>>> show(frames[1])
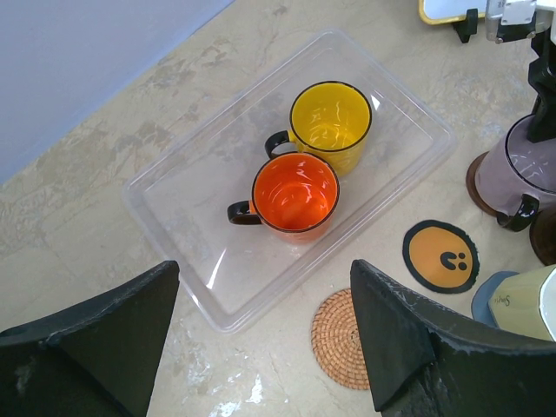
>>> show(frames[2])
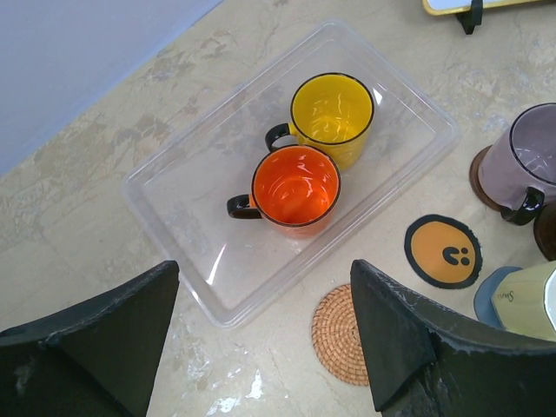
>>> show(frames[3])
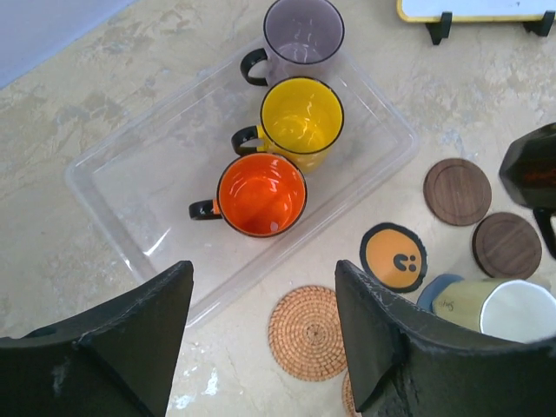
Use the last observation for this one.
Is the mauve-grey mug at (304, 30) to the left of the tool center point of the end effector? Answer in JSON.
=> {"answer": false}
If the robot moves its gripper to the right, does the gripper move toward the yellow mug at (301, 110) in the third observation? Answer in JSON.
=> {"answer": true}
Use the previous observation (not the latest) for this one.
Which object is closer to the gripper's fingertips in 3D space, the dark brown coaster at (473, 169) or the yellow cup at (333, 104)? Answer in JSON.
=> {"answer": "yellow cup"}
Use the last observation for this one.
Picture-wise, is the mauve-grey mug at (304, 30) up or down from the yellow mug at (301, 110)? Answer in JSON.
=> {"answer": "up"}
